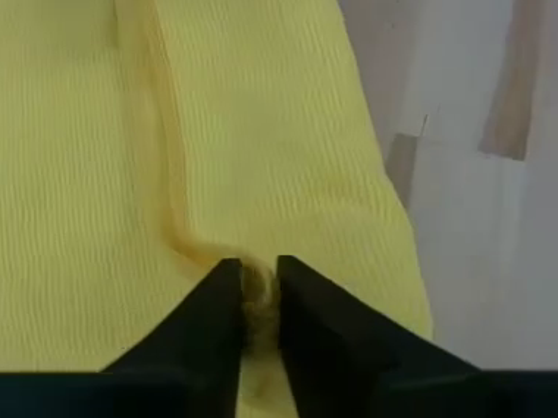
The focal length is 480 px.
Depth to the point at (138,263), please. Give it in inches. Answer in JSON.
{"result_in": 5.7}

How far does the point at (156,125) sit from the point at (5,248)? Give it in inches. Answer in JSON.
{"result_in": 2.5}

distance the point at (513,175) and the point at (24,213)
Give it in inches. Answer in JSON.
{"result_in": 6.5}

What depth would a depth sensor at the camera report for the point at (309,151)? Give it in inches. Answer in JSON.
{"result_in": 5.6}

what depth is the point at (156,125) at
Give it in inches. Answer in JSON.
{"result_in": 6.1}

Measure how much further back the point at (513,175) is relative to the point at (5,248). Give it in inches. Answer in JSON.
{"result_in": 1.0}

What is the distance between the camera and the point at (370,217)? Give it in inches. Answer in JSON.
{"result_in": 5.3}

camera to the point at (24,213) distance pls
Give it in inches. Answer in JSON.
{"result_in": 5.8}

